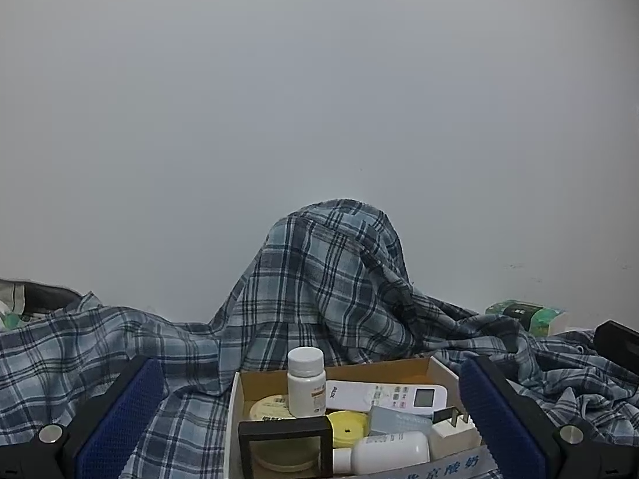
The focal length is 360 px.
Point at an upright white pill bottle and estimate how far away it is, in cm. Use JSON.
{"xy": [305, 380], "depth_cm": 27.9}
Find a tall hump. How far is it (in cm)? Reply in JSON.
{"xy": [330, 280], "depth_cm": 42.3}
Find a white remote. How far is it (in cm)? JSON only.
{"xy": [385, 395], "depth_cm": 35.7}
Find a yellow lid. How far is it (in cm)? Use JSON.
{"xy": [349, 424], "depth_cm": 31.9}
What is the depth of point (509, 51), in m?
0.605
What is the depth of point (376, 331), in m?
0.451
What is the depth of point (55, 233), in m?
0.489
